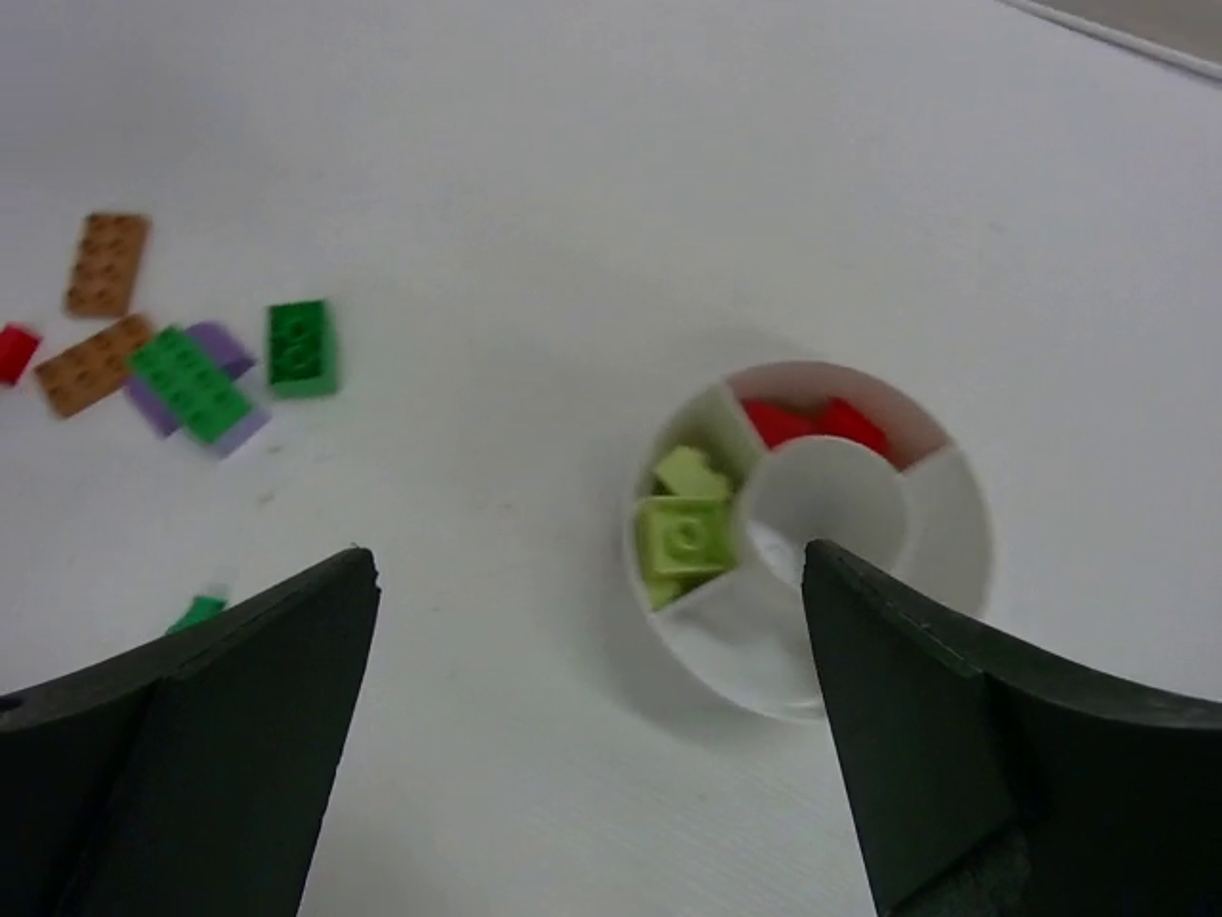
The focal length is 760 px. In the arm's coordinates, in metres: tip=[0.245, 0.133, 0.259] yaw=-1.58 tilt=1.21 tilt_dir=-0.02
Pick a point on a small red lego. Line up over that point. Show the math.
Small red lego: at (778, 425)
Spot straight below the gripper: (601, 663)
Gap right in the image ≈ 0.078 m
Gap up in the image ≈ 0.094 m
Image right, in the arm's axes = (cos(yaw), sin(yaw)) = (cos(-1.58), sin(-1.58)) = (-0.009, -1.000)
Image up, in the arm's axes = (-sin(yaw), cos(yaw)) = (1.000, -0.009)
Move = gap right · image right + gap up · image up = 0.078 · (-0.009, -1.000) + 0.094 · (1.000, -0.009) = (0.093, -0.079) m
Target = tip + move = (0.245, 0.133) + (0.093, -0.079) = (0.338, 0.054) m
Length of the move = √(0.093² + (-0.079)²) = 0.122 m
Lined up already (within 0.02 m)? 0.122 ≥ 0.02, so no
